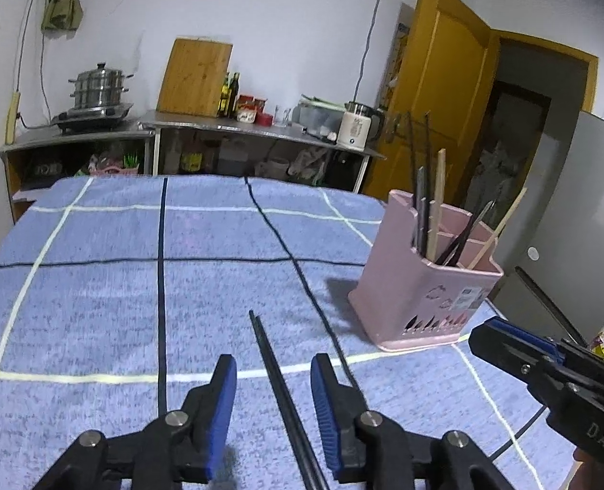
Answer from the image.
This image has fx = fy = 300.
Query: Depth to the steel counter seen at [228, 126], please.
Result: 1204mm
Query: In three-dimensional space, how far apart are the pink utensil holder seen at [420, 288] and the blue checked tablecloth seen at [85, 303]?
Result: 318mm
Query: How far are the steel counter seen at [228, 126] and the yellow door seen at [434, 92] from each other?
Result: 1189mm
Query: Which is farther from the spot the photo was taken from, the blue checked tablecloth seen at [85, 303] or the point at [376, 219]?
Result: The point at [376, 219]
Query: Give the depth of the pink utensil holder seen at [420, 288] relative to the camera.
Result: 252mm
